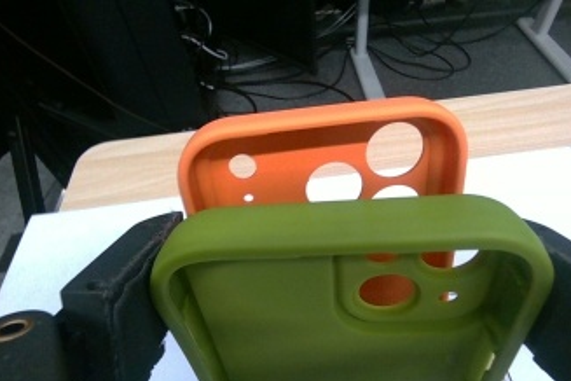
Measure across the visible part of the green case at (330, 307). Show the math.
True size ≈ 7.4 cm
Edges: (158, 307), (538, 307)
Size in the image = 538 - 158 = 380 px
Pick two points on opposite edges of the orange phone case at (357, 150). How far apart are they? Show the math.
True size ≈ 6.5 cm
Edges: (179, 165), (464, 142)
Size in the image = sqrt((464 - 179)^2 + (165 - 142)^2) = 286 px
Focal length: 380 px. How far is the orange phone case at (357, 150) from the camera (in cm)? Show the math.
Depth = focal length * true size / size in the image = 380 * 6.5 / 286 = 8.6 cm
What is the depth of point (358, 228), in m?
0.068
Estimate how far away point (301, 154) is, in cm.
10.2
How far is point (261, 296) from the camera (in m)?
0.082
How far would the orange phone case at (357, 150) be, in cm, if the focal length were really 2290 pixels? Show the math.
Depth = focal length * true size / size in the image = 2290 * 6.5 / 286 = 52.0 cm
